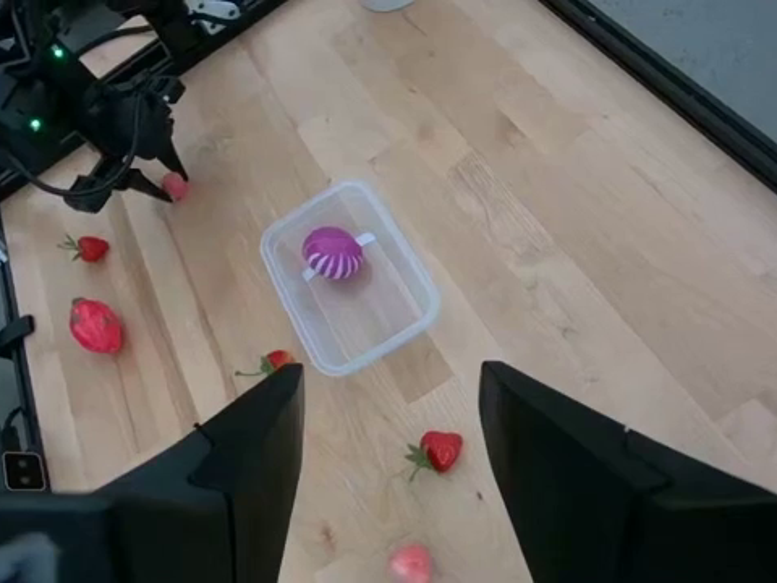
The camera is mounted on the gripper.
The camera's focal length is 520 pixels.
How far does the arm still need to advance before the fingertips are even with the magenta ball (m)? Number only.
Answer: 0.373
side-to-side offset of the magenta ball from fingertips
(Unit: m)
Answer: 0.018 left
